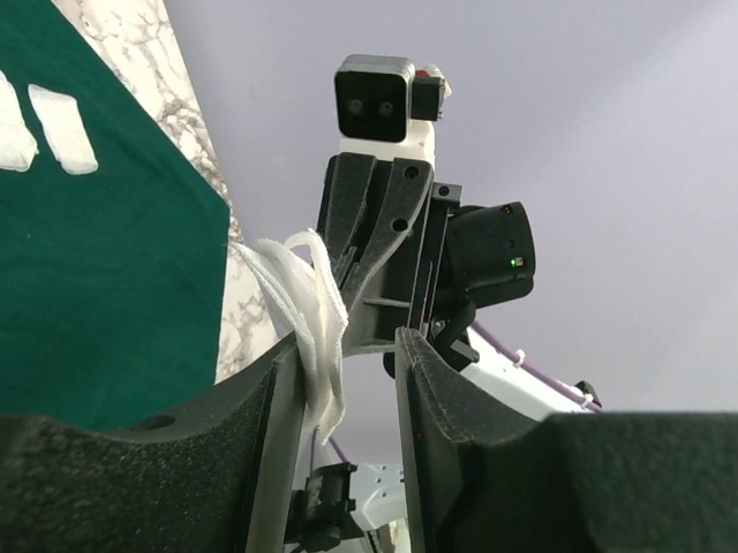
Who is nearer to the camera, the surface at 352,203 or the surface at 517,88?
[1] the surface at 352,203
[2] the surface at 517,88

1

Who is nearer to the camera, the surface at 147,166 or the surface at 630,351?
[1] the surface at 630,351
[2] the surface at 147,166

2

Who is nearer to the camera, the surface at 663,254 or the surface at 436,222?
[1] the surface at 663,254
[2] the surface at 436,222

2

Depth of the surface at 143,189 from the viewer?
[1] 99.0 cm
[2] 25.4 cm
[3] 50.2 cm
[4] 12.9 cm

3

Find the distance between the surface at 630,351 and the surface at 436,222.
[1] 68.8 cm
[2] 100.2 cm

1

